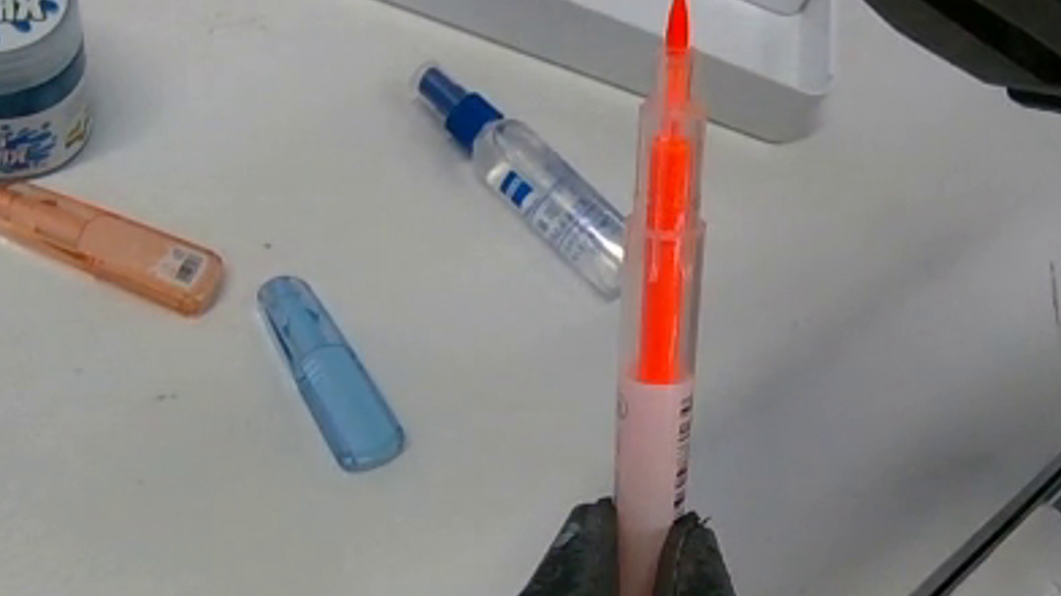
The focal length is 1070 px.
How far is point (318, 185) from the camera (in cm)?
45.2
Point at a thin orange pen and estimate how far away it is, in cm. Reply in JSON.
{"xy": [664, 277], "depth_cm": 12.4}
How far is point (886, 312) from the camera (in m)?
0.556
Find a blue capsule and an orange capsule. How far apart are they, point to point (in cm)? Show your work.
Blue capsule: at (331, 372), depth ≈ 40.8 cm
Orange capsule: at (101, 250), depth ≈ 39.2 cm
Offset in the image plane ≈ 9.2 cm
Depth offset = 40.8 - 39.2 = 1.6 cm
Straight-line distance = √(offset in the image plane² + depth offset²) = √(9.2² + 1.6²) = 9.3 cm
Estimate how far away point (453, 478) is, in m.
0.425
